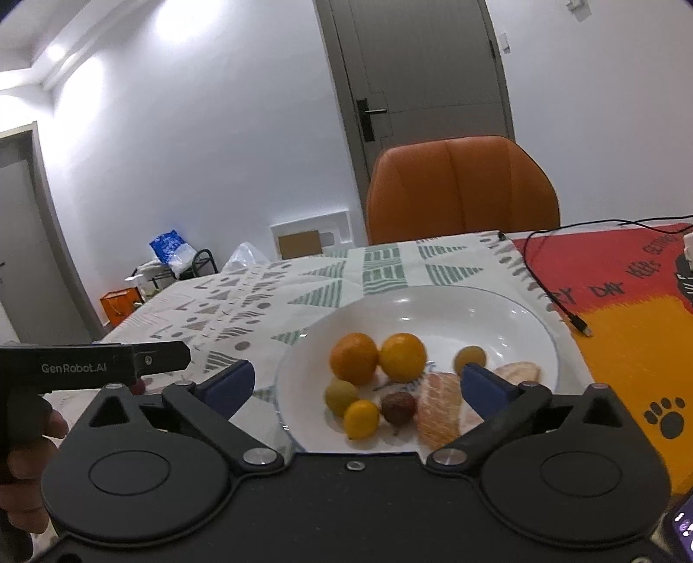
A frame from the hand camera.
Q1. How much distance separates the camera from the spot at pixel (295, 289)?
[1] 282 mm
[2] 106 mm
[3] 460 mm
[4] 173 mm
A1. 3

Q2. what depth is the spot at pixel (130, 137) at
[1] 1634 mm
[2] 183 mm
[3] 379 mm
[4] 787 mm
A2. 1

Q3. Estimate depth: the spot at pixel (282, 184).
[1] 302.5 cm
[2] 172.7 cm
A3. 2

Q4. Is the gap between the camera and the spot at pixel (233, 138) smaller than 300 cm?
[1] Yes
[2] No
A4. 1

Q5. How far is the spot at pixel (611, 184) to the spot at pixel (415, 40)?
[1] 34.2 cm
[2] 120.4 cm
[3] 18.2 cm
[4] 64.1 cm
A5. 2

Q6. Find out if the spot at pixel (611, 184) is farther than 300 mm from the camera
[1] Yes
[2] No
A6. 1

